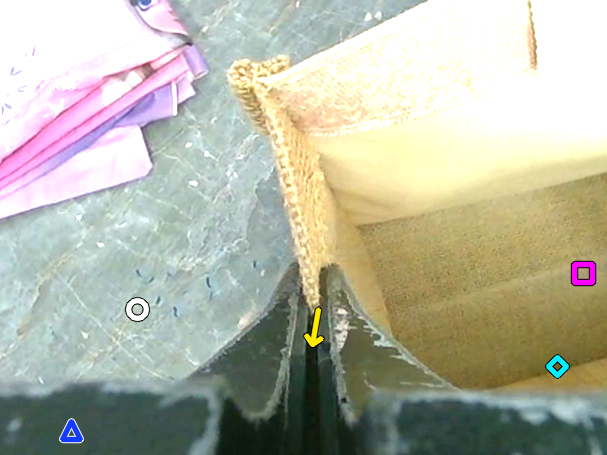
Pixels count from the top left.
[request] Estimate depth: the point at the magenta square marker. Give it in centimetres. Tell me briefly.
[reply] Close to 35.2 cm.
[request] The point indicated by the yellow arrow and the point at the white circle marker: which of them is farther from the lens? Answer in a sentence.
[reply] The point at the white circle marker is more distant.
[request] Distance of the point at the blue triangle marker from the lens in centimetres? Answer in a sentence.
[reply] The point at the blue triangle marker sits about 3.3 cm away.
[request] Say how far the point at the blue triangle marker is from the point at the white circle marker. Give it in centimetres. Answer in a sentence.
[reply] It's about 35.8 cm.
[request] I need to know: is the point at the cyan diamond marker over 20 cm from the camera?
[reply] Yes.
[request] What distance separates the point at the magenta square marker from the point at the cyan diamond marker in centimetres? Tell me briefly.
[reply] 5.9 cm or so.
